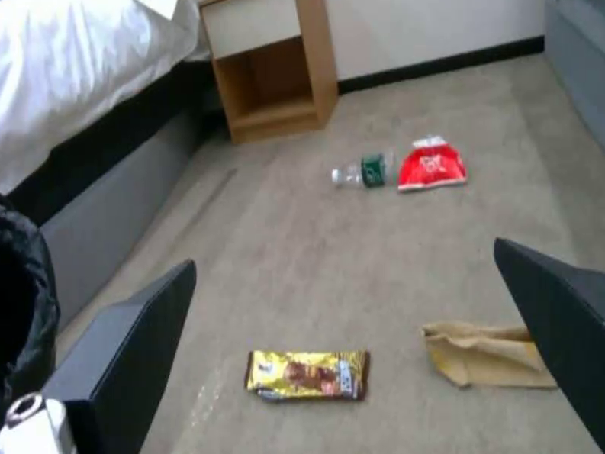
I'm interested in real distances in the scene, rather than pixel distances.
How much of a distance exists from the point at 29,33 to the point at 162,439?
74.7 centimetres

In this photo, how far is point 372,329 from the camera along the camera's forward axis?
0.653 meters

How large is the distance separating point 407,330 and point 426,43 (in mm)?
1166

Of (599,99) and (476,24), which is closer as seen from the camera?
(599,99)

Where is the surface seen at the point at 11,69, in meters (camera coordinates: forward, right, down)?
(0.807, -0.614, -0.251)

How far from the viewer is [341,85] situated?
1679 mm

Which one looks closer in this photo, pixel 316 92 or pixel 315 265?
pixel 315 265

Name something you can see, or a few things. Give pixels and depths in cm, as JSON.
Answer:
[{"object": "paper bag", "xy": [485, 355], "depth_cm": 51.0}, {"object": "wrapper", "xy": [307, 375], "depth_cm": 60.3}]

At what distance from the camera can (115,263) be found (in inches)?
42.34

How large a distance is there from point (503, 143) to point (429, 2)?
26.63 inches

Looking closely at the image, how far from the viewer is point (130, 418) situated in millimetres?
86

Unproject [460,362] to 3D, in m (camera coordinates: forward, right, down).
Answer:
(0.526, 0.224, 0.143)

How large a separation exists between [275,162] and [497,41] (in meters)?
0.938

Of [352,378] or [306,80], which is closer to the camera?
[352,378]

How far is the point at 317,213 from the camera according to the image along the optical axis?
99.4cm

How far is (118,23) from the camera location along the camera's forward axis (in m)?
1.081

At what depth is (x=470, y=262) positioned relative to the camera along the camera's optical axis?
2.301 feet

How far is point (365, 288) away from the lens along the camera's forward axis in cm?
73.6
